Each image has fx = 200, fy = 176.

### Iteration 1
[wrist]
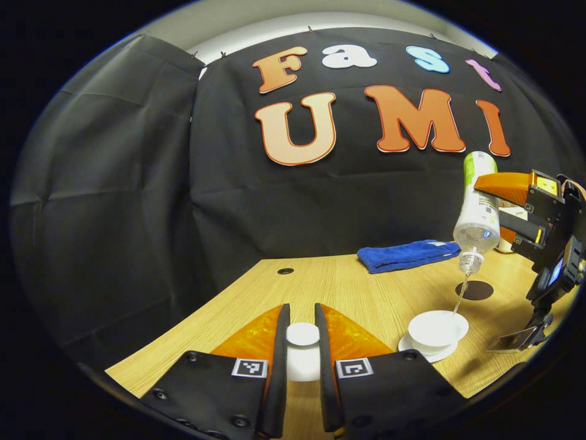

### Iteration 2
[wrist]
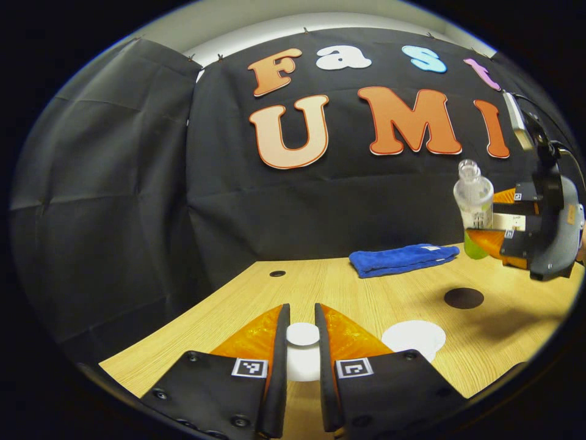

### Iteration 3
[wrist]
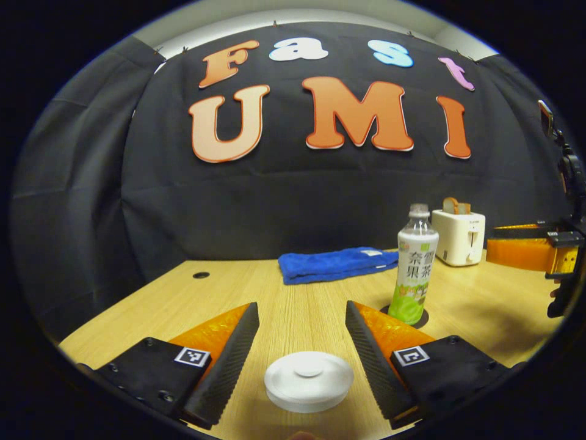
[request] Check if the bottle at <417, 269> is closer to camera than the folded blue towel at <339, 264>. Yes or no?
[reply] yes
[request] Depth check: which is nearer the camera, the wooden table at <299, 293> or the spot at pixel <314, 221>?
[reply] the wooden table at <299, 293>
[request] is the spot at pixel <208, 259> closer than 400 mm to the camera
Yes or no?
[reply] no
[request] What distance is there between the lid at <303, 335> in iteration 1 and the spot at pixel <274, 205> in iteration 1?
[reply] 675 mm
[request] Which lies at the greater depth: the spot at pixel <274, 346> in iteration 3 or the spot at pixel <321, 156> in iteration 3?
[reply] the spot at pixel <321, 156> in iteration 3
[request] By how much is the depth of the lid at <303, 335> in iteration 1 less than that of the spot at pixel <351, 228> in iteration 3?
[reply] 531 mm
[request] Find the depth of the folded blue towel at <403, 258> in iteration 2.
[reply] 560 mm
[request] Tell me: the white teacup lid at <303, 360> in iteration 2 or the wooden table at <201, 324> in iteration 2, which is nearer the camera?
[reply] the white teacup lid
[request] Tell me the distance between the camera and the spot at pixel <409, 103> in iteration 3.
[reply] 495 mm
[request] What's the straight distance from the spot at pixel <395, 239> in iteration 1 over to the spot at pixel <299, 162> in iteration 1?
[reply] 491 mm
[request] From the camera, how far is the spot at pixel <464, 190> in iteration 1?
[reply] 537 mm
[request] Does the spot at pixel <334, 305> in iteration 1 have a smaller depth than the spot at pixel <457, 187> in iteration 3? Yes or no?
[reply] yes
